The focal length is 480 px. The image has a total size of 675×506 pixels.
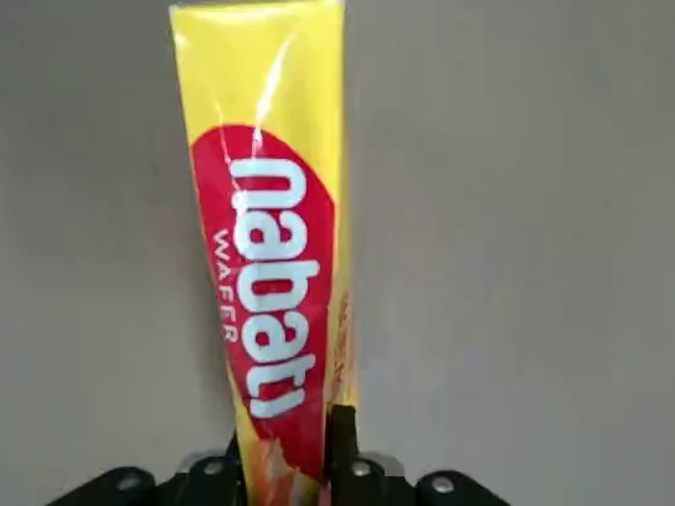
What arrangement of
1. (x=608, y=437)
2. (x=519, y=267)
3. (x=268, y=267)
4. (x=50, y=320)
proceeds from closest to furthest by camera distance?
(x=268, y=267) < (x=50, y=320) < (x=519, y=267) < (x=608, y=437)

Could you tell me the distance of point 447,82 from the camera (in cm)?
21.1

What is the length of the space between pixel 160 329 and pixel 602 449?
0.248 metres

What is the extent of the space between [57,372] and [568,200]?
0.829 feet

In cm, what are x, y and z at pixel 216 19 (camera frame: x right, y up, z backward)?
(-1.9, 3.6, -7.6)

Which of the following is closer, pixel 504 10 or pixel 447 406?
pixel 504 10

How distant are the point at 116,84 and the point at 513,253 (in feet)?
0.625

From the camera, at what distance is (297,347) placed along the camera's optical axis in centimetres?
9.4

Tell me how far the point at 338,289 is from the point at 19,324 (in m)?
0.178

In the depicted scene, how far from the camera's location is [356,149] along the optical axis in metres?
0.212

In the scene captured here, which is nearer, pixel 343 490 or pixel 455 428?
pixel 343 490

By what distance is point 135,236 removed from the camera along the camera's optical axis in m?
0.208

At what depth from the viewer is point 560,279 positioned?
9.46 inches

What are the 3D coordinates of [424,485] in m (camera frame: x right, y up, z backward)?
(0.019, -0.051, -0.103)

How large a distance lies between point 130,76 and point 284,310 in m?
0.150

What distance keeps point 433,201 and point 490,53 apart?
0.067m

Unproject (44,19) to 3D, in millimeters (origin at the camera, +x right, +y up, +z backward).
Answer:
(-113, 90, -185)

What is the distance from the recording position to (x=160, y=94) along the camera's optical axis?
7.74 inches

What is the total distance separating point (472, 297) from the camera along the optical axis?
0.774ft

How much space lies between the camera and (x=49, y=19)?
18.5 cm

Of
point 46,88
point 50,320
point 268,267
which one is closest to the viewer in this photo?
point 268,267

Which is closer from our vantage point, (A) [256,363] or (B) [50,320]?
(A) [256,363]

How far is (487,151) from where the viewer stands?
22.1 centimetres
